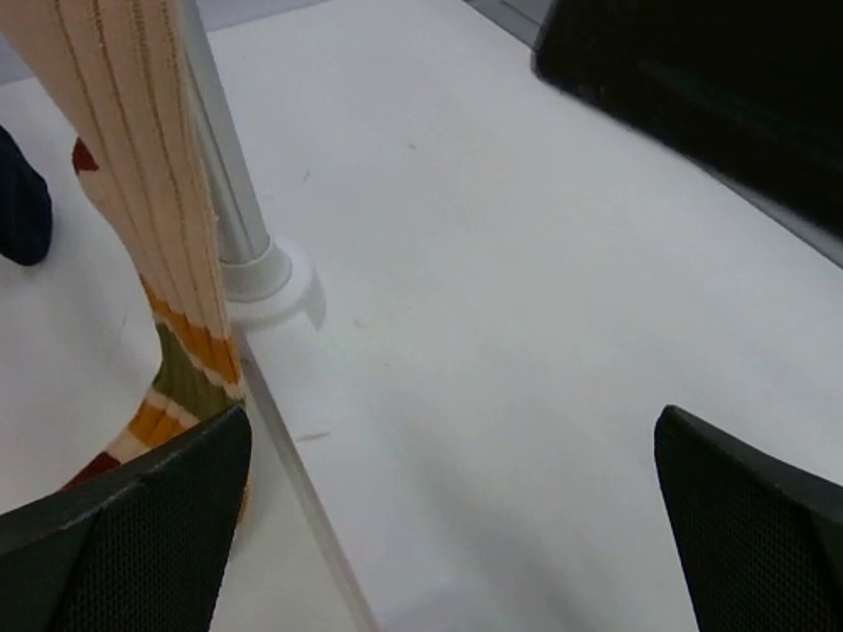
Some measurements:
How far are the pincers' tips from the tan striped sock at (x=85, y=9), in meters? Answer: 0.125m.
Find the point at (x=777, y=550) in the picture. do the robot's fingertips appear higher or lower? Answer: Higher.
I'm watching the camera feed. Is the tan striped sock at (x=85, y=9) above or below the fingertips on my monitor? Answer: Above.
